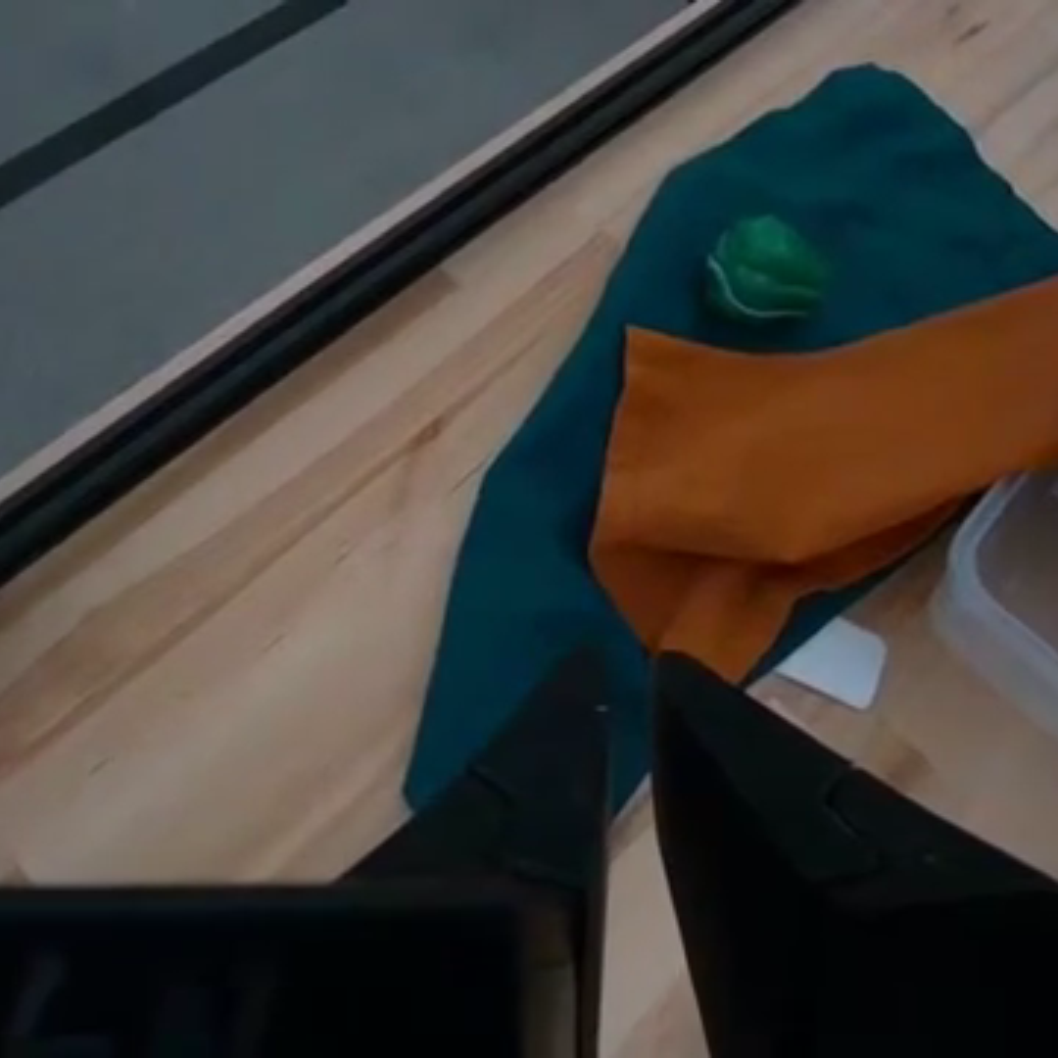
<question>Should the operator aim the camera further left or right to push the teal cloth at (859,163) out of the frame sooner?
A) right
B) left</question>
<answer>B</answer>
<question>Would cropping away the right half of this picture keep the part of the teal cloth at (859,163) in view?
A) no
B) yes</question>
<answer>A</answer>
